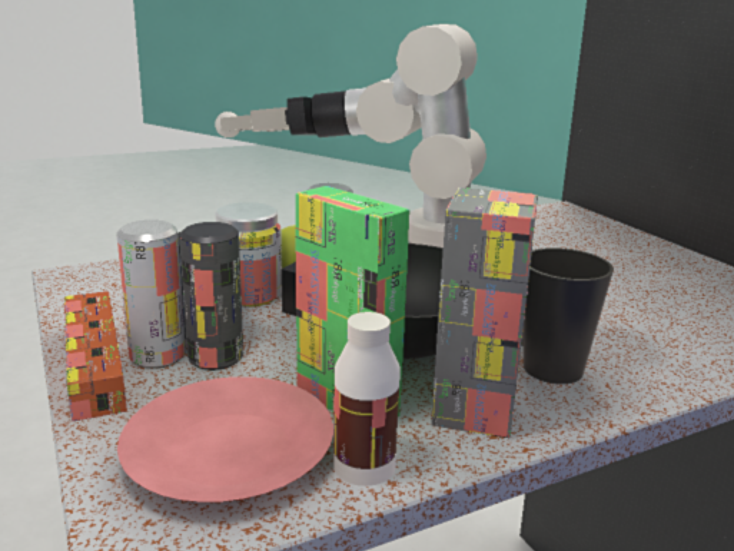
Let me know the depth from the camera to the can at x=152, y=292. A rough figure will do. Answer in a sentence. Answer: From the lens, the can at x=152, y=292 is about 64 cm away.
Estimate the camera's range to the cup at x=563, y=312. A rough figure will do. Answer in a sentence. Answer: The camera sees the cup at x=563, y=312 at a depth of 63 cm.
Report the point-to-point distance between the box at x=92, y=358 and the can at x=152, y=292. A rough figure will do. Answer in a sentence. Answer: As the crow flies, the box at x=92, y=358 to the can at x=152, y=292 is 8 cm.
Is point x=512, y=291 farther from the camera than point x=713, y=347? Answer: no
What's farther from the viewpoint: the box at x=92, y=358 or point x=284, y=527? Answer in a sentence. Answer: Comparing the box at x=92, y=358 with point x=284, y=527, the object at greater depth is the box at x=92, y=358.
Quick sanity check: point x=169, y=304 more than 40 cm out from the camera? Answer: yes
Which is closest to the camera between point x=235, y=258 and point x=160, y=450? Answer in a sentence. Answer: Between point x=235, y=258 and point x=160, y=450, the one that comes first in depth is point x=160, y=450.
